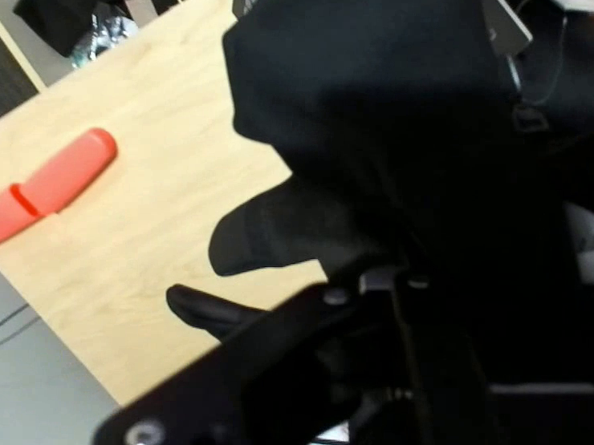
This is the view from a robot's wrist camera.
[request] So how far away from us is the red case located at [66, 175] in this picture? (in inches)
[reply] It's 23.3 in away.
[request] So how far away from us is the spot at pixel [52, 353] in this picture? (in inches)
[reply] It's 60.4 in away.
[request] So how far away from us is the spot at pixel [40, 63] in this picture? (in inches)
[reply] It's 28.2 in away.
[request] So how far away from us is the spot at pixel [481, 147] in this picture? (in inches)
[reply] It's 4.7 in away.
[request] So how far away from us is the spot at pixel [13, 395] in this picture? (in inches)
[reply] It's 54.1 in away.
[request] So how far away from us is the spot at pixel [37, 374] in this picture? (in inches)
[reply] It's 57.5 in away.
